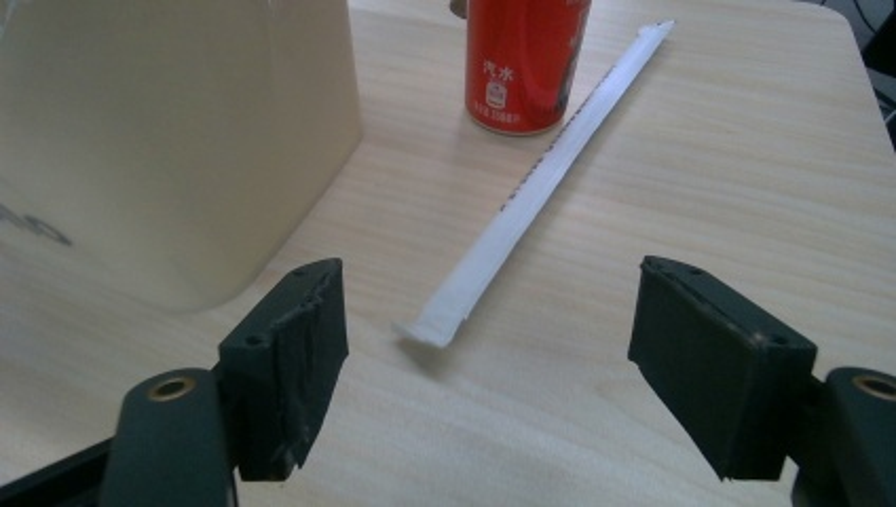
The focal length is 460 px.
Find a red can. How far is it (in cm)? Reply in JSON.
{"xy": [525, 32], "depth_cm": 20.2}
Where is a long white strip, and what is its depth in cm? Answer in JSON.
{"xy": [453, 301], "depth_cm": 18.6}
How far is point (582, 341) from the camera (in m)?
0.178
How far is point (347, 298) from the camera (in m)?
0.189
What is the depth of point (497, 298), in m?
0.188
